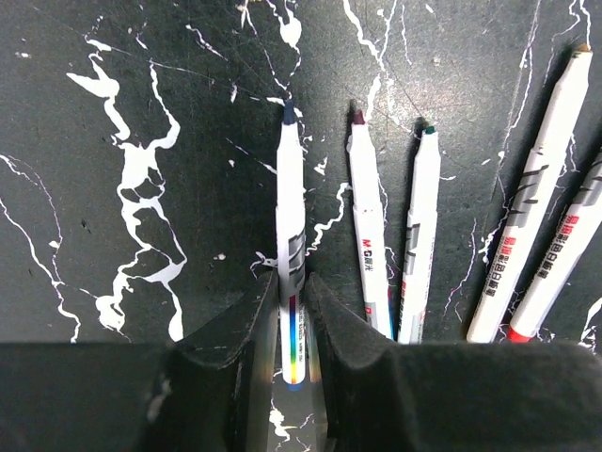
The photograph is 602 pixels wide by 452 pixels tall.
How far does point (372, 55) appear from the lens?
0.341ft

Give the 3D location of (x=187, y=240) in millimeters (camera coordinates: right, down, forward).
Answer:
(-40, 4, 137)

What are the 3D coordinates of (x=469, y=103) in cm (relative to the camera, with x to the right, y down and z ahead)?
(5.4, -3.9, 11.3)

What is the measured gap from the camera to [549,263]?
0.144 m

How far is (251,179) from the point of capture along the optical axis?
0.124 m

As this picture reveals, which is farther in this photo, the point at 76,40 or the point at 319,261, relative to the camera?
the point at 319,261

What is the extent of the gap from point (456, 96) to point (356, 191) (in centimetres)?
4.1

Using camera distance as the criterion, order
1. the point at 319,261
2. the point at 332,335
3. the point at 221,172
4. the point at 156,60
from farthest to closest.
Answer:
the point at 319,261 → the point at 221,172 → the point at 156,60 → the point at 332,335

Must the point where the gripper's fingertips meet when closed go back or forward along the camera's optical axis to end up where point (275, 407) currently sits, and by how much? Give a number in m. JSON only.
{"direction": "forward", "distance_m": 0.053}

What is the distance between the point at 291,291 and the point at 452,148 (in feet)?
0.252

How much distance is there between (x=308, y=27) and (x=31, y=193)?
10.4 centimetres

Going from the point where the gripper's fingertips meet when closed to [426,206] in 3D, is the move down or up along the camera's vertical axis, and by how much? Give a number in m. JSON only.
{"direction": "up", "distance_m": 0.026}

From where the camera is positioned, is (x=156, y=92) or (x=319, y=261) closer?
(x=156, y=92)

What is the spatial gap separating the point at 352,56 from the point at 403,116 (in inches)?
0.96

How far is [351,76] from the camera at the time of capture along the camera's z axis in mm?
107

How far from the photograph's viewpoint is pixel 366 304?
0.494 ft

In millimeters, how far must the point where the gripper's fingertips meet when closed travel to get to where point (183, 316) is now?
51

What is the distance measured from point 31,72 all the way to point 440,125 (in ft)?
0.398

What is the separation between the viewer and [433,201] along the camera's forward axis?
0.125 metres

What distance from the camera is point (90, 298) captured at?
0.495 ft

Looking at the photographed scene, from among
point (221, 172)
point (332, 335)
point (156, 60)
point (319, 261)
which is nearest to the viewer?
point (332, 335)

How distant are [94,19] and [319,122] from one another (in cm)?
6.7

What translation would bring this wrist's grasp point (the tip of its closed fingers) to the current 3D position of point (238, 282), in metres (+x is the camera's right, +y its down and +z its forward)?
(-0.021, 0.003, 0.000)

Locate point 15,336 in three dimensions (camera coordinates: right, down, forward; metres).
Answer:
(-0.123, 0.048, 0.161)

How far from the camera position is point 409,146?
0.394ft

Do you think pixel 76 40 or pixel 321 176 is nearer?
pixel 76 40

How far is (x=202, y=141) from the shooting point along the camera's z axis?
0.116 meters
